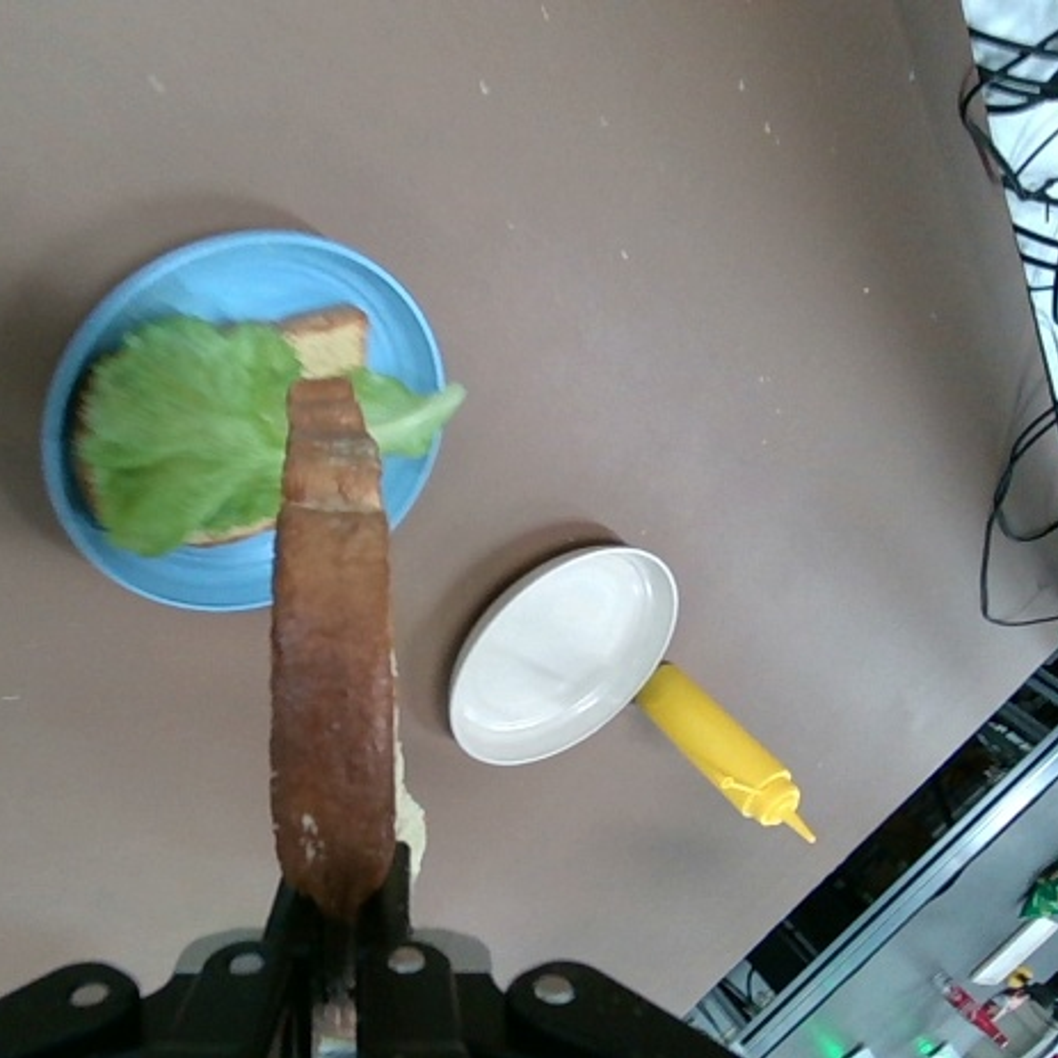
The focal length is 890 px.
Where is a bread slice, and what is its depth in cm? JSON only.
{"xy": [327, 341], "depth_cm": 41.9}
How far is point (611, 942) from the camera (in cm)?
109.7
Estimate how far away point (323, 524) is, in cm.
14.0
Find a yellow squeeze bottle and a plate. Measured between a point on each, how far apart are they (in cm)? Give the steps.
Yellow squeeze bottle: pixel (764, 789), depth ≈ 67.5 cm
Plate: pixel (570, 640), depth ≈ 69.3 cm
Offset in the image plane ≈ 18.5 cm
Depth offset = 69.3 - 67.5 = 1.8 cm
Total distance = √(offset in the image plane² + depth offset²) = √(18.5² + 1.8²) = 18.6 cm
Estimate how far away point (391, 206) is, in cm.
42.5
